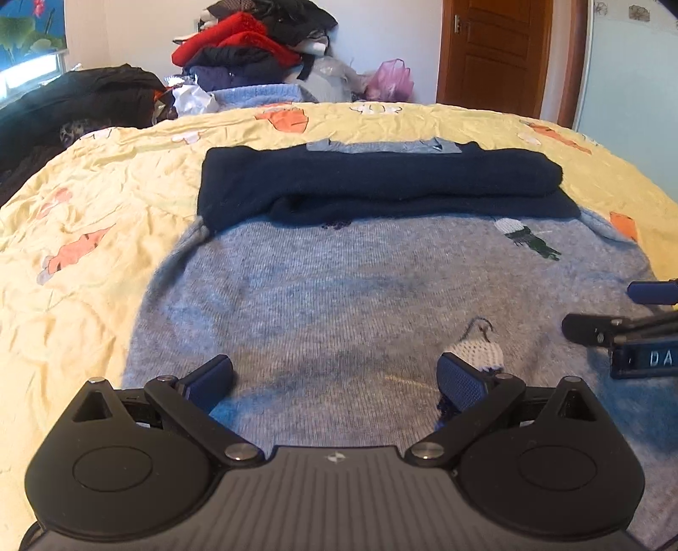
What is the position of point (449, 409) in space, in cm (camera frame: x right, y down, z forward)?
(5.2, 5.9, 13.0)

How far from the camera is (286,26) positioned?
4.461 ft

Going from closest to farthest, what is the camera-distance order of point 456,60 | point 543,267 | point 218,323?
point 218,323, point 543,267, point 456,60

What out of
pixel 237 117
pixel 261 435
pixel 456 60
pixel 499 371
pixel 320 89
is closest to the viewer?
pixel 261 435

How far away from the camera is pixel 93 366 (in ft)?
0.46

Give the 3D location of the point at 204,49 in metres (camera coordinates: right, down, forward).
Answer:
(-0.691, -1.218, 1.230)

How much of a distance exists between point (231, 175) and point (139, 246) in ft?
0.36

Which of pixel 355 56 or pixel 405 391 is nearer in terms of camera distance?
pixel 405 391

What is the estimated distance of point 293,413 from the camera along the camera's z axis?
13.0 centimetres

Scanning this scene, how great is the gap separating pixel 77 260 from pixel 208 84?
1468 mm

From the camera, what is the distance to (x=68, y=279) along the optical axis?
0.19 metres

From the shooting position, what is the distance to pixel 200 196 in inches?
10.20

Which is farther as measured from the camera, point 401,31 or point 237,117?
point 401,31

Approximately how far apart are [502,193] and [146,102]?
32.24 inches

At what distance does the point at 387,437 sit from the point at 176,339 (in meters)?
0.12

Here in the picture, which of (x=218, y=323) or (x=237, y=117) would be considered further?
(x=237, y=117)

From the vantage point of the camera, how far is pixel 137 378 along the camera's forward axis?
13.4 centimetres

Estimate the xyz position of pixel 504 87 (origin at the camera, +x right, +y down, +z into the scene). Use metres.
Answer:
(1.293, -1.479, 1.837)

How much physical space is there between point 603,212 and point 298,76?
175.1 cm

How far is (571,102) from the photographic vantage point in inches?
37.05

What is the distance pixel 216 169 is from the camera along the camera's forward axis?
0.952 feet

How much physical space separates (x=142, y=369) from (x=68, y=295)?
0.384 feet

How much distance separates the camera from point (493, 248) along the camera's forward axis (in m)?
0.22
